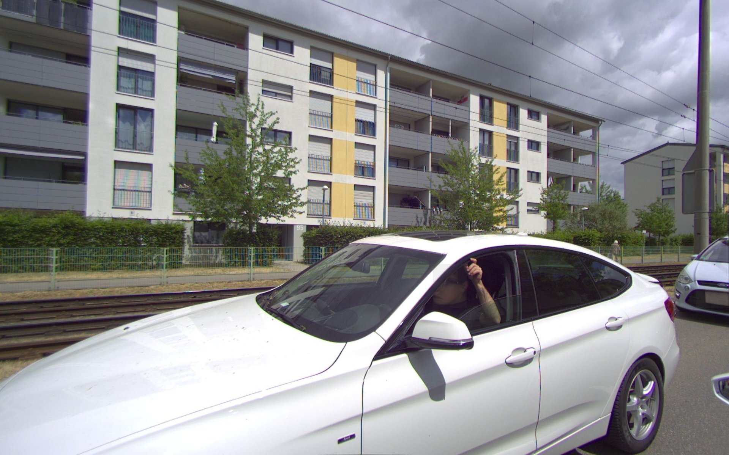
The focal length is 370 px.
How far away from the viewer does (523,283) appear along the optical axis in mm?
2265

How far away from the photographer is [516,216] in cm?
3287

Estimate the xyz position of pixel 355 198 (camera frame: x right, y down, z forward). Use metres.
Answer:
(-0.76, -2.03, 25.28)

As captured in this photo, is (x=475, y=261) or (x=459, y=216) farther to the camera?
(x=459, y=216)

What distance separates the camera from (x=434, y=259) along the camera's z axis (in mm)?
2038

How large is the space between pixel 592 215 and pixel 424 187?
51.7ft

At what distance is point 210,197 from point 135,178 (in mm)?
5584

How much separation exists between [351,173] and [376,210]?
3014 mm

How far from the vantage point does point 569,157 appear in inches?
1457

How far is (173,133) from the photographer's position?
65.2 feet

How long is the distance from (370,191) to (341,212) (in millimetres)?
2775

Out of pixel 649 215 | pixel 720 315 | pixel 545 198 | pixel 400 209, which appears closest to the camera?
pixel 720 315

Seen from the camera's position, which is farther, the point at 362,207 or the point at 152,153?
the point at 362,207

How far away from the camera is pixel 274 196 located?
19215mm

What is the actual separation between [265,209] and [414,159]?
15.8m

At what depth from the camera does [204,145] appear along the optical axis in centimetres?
1812

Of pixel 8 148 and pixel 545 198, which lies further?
pixel 545 198

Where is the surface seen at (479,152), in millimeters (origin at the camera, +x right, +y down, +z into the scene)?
(9304, -6243, 31028)

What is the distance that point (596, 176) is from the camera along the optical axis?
38.9 metres

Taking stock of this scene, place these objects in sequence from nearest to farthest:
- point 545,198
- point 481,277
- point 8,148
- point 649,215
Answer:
point 481,277, point 8,148, point 545,198, point 649,215

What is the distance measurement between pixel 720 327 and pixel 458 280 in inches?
260

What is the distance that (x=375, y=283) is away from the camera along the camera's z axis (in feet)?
10.6

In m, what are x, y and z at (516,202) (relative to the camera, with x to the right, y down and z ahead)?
(13.18, -2.37, 32.94)
